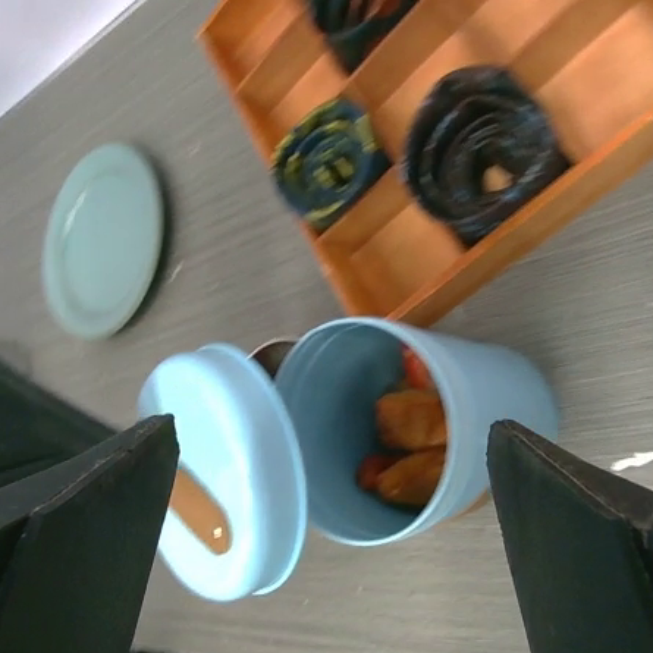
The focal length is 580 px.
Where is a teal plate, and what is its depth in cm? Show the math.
Location: (106, 235)
Edge pixels: (88, 339), (121, 142)
Size in the image = sqrt((121 - 88)^2 + (339 - 142)^2) = 200 px
Physical size: about 21.8 cm
Distance from the camera = focal length * physical size / size in the image = 580 * 21.8 / 200 = 63.2 cm
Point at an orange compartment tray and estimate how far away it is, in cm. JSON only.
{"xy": [567, 90], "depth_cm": 37.0}
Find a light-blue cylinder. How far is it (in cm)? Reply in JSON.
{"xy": [492, 396], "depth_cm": 27.8}
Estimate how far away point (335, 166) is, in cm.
43.3
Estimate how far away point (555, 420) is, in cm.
36.0
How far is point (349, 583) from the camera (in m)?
0.446
